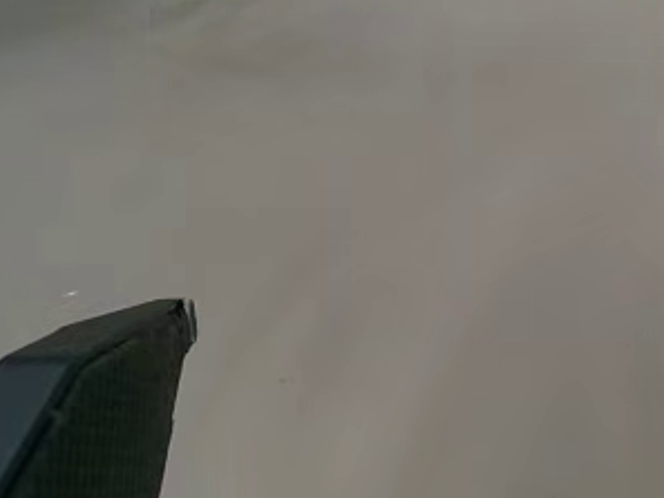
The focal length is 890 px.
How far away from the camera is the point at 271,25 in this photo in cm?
35.3

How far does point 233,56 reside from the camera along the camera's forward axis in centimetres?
33.7

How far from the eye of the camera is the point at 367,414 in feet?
0.657

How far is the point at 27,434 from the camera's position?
6.9 cm

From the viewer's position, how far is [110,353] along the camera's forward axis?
3.24 inches
